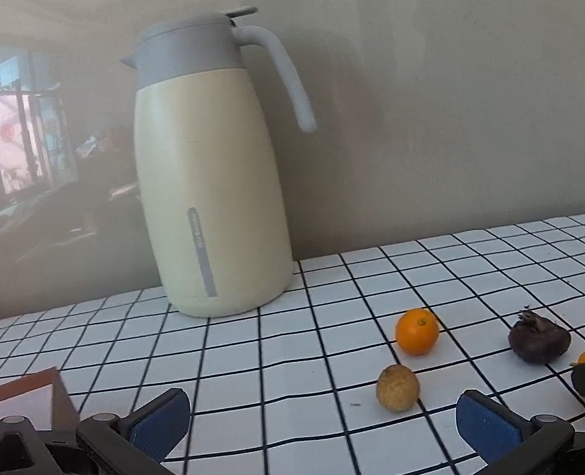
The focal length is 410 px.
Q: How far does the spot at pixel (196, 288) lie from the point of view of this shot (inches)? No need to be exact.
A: Around 14 in.
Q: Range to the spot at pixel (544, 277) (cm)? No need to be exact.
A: Around 34 cm.
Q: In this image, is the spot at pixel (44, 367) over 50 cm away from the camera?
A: No.
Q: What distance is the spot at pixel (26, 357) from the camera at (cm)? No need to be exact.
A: Around 35 cm.
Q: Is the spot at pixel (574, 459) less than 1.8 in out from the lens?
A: No.
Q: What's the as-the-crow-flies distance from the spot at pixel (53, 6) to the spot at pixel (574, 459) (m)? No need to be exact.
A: Around 0.61 m.
